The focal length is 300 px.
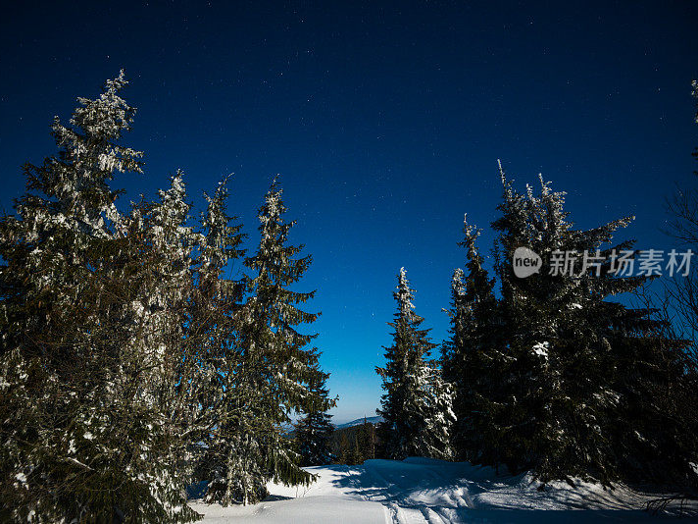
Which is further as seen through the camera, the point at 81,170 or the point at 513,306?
the point at 513,306

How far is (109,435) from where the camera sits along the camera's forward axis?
7063mm

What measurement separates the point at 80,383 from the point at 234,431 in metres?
4.69

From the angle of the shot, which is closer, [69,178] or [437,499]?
[69,178]

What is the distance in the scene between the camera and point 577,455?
35.3ft

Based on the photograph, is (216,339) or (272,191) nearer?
(216,339)

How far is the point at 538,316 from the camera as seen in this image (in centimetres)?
1203

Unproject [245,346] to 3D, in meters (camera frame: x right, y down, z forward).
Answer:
(-4.04, 3.30, 11.28)

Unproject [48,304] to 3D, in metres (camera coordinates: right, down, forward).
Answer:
(-8.51, 1.22, 8.01)

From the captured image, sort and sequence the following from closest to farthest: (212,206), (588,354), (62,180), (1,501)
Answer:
(1,501)
(62,180)
(588,354)
(212,206)

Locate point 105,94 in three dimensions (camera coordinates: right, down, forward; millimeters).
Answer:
(-9296, -6342, 10872)

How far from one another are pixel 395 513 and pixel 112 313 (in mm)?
10777

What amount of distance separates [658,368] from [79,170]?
1677cm

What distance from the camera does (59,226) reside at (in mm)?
8587

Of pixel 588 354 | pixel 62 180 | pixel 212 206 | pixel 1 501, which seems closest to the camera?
pixel 1 501

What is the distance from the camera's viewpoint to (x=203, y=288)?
10705 mm

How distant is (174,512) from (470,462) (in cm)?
1583

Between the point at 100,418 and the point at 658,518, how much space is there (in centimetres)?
1317

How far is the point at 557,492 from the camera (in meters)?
10.4

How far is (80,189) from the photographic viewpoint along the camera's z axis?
9.78 m

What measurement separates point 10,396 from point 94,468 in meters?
2.69

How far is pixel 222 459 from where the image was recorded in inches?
424

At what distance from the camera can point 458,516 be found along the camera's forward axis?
28.2 ft
